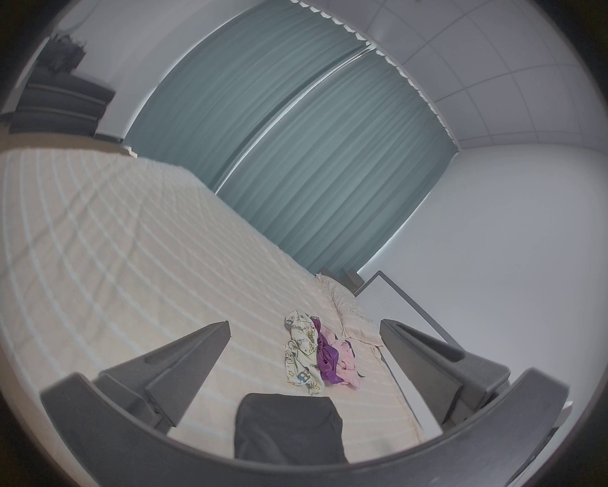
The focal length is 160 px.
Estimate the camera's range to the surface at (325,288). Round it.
134 centimeters, roughly.
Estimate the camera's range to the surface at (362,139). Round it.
147 centimeters, roughly.
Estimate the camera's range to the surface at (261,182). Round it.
153 centimeters, roughly.
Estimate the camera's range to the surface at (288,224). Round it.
168 centimeters, roughly.
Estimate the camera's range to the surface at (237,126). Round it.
133 centimeters, roughly.
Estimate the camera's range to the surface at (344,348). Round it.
71 centimeters, roughly.
